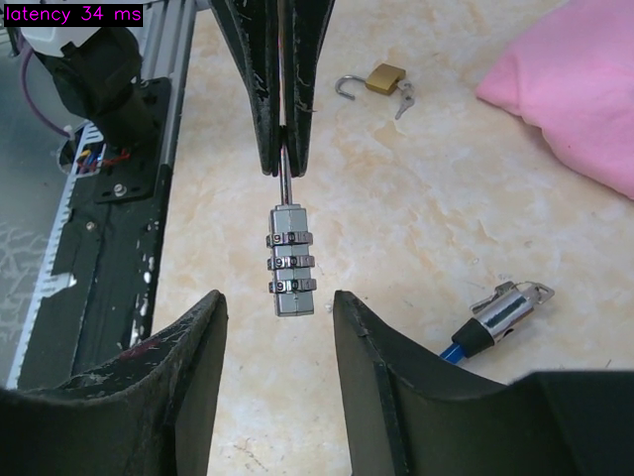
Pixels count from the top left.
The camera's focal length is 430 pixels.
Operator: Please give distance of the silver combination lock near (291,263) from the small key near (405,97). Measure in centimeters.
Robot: 41.3 centimetres
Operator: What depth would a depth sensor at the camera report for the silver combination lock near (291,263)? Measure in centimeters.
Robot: 11.9 centimetres
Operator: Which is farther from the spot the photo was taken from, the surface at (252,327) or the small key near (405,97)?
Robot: the small key near (405,97)
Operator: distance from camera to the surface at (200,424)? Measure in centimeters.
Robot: 9.8 centimetres
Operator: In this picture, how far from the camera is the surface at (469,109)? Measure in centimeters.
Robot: 45.9 centimetres
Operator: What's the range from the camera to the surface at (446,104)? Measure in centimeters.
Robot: 46.9 centimetres
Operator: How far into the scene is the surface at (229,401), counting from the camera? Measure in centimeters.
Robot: 34.1 centimetres
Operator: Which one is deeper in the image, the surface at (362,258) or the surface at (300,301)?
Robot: the surface at (362,258)
